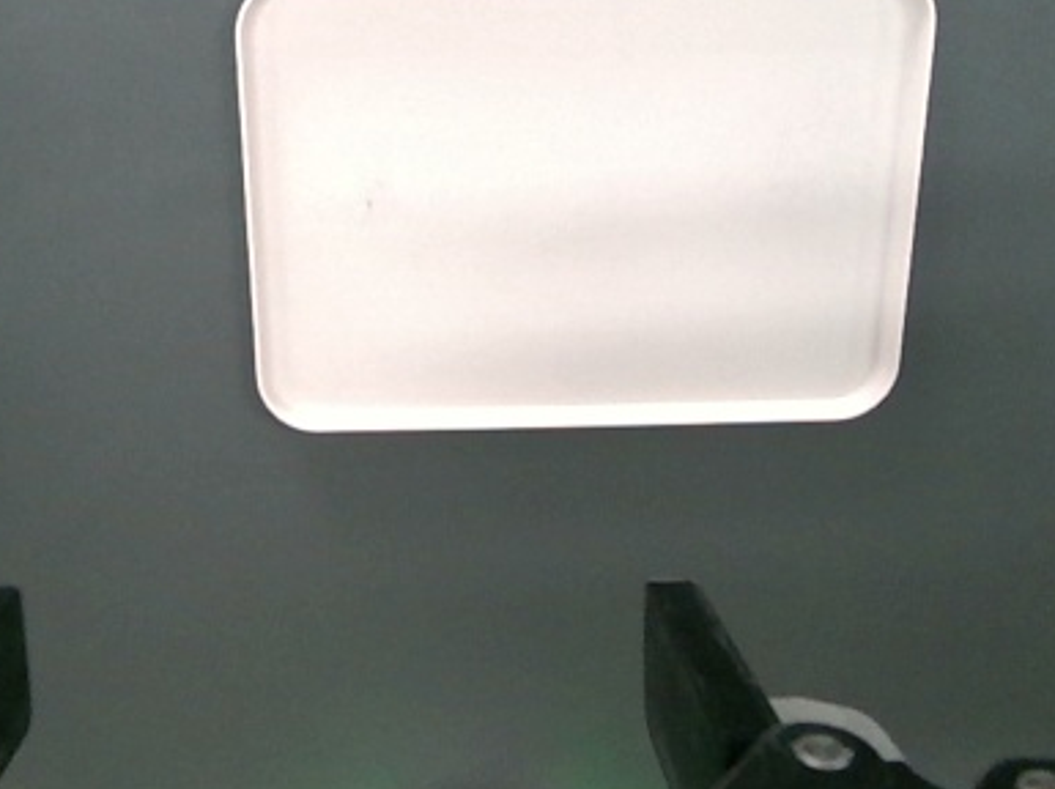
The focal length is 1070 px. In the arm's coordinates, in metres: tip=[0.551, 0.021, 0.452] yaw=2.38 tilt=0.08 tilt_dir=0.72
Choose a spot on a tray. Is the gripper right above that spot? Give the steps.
Tray: at (593, 201)
Going straight down, the gripper lands at: (383, 152)
Gap right in the picture ≈ 0.115 m
Gap up in the picture ≈ -0.028 m
Picture right, in the arm's axes = (cos(yaw), sin(yaw)) = (cos(2.38), sin(2.38)) = (-0.724, 0.690)
Picture up, in the arm's axes = (-sin(yaw), cos(yaw)) = (-0.690, -0.724)
Move = gap right × picture right + gap up × picture up = 0.115 × (-0.724, 0.690) + (-0.028) × (-0.690, -0.724) = (-0.064, 0.100) m
Target = tip + move = (0.551, 0.021) + (-0.064, 0.100) = (0.487, 0.121) m
Length of the move = √((-0.064)² + 0.100²) = 0.119 m
Lined up (within 0.02 m)? 0.119 ≥ 0.02, so no
